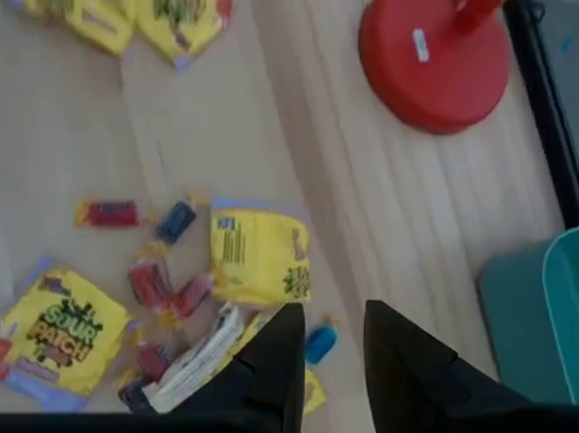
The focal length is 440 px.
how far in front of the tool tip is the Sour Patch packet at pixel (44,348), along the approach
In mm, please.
About 123mm

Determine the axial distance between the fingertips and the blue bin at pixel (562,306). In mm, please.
About 272mm

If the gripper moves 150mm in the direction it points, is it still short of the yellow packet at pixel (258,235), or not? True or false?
True

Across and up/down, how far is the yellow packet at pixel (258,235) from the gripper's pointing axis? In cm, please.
3cm to the left, 5cm down

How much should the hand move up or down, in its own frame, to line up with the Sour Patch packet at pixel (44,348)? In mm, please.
93mm down

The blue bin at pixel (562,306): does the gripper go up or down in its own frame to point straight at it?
Down

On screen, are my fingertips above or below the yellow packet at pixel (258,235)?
Below

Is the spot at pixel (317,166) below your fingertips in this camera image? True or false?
False

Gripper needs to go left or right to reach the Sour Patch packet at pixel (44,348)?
Left

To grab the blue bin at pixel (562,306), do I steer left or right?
Right

